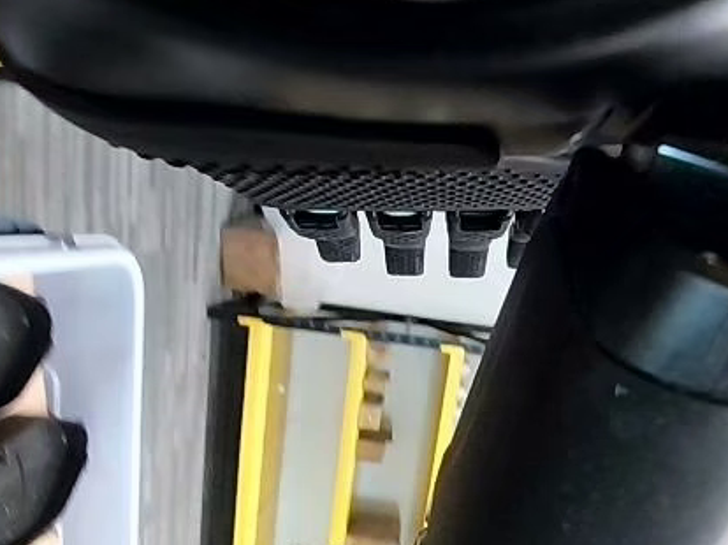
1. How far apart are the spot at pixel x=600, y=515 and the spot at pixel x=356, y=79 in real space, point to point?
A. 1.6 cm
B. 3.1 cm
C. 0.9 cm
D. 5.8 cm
D.
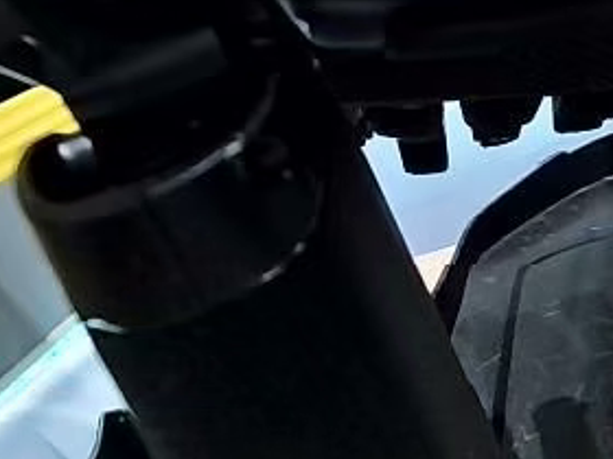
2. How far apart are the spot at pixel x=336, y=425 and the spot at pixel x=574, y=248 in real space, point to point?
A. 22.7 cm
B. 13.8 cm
A.
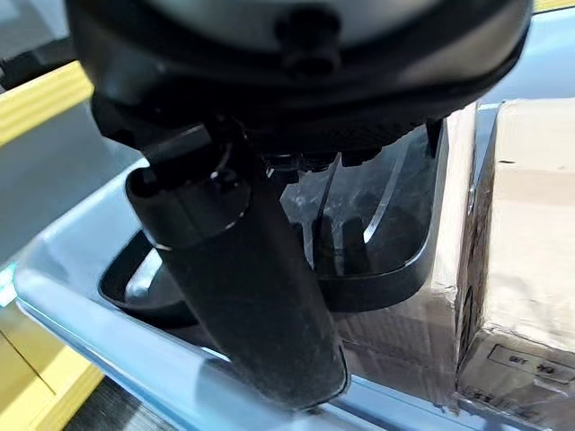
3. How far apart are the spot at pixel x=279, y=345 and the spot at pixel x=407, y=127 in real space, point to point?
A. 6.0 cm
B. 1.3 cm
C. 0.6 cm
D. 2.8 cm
A.
